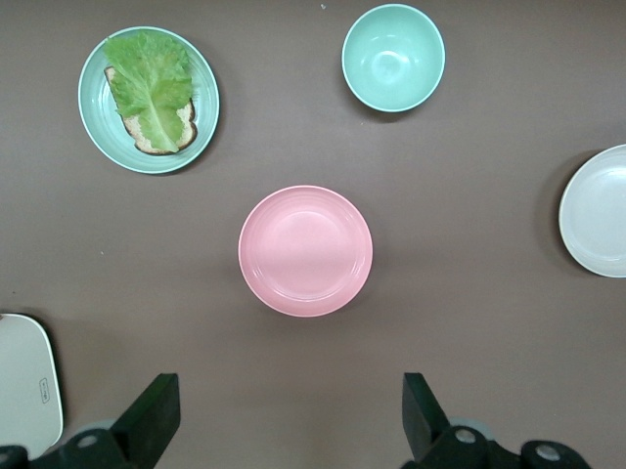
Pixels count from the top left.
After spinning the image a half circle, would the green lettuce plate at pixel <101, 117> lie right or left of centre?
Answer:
right
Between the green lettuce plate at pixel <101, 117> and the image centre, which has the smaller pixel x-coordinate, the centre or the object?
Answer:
the object
